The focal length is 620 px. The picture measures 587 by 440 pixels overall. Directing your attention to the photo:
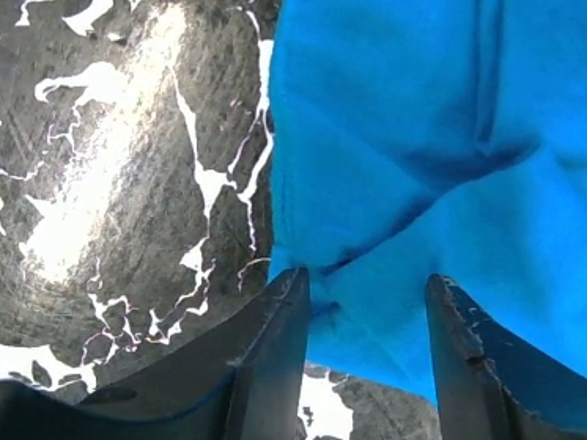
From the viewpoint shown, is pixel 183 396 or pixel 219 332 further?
pixel 219 332

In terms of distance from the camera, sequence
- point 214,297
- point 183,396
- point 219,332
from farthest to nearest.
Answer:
point 214,297, point 219,332, point 183,396

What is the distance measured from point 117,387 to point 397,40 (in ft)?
0.32

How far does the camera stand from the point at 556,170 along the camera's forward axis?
142 millimetres

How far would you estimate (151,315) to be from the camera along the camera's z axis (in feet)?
0.55

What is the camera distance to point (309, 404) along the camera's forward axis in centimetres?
17.3

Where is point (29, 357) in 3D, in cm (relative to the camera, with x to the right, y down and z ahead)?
(-6.8, 3.6, 17.0)

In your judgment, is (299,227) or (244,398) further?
(299,227)

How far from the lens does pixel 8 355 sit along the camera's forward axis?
0.17 metres

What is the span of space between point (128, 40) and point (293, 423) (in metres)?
0.09

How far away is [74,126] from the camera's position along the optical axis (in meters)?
0.15

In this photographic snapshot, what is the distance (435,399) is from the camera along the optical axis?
6.56 inches

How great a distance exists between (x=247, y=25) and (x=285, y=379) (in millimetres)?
81

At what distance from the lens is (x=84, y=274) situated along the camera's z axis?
16.3 cm

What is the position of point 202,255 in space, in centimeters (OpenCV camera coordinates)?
(-2.3, 0.9, 16.1)

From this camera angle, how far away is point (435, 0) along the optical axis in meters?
0.14

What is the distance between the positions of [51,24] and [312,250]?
80mm

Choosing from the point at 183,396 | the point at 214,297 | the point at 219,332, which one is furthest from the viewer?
the point at 214,297

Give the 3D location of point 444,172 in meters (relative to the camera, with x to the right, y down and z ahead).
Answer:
(0.037, -0.012, 0.148)

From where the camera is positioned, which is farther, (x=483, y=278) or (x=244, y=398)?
(x=483, y=278)

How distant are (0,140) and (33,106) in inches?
0.46

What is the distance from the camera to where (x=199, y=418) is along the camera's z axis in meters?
0.07
